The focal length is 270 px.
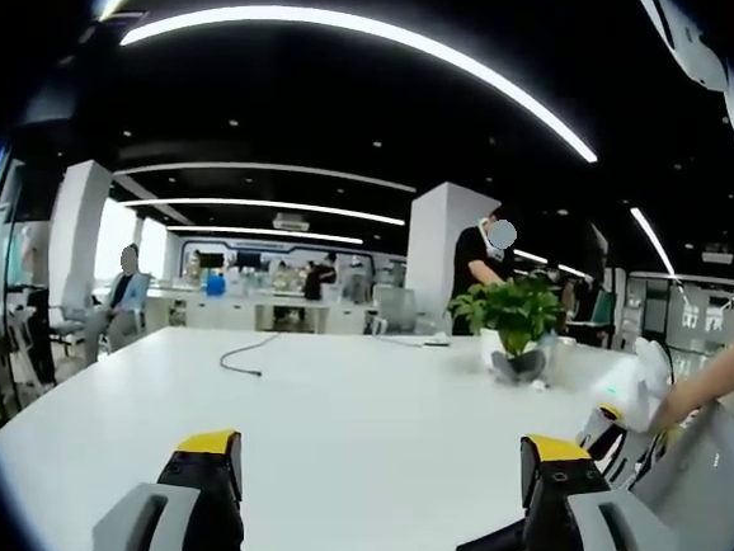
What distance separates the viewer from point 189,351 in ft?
2.237

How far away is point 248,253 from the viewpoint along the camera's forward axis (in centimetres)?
517.0

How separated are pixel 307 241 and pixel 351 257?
3.125ft

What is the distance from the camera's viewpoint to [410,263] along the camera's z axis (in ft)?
13.256

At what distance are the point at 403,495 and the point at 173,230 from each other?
6.368 metres

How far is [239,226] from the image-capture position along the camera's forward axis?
5.165m

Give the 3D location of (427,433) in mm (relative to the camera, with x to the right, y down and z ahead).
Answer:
(97, 259, 380)

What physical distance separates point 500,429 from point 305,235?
5385 millimetres

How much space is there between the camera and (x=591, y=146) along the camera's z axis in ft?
4.769

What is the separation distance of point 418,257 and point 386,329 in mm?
1460

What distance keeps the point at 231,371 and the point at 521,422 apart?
0.671 meters

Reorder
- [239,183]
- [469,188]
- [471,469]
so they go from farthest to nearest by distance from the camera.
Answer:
[239,183] → [469,188] → [471,469]

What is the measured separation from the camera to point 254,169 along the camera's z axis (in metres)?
3.559

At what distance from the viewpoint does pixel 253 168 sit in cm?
348.5

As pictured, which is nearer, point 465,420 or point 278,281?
point 465,420

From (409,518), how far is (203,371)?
1.883ft

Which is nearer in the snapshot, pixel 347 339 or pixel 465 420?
pixel 465 420

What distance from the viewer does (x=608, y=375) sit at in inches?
24.18

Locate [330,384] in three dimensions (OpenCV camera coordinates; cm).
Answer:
(-8.8, 25.3, 59.1)

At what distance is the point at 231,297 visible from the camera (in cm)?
282.6

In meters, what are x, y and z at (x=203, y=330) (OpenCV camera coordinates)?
(-0.708, 0.216, 0.988)

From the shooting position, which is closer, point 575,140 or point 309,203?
point 575,140

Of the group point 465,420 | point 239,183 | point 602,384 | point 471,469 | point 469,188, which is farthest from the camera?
point 239,183
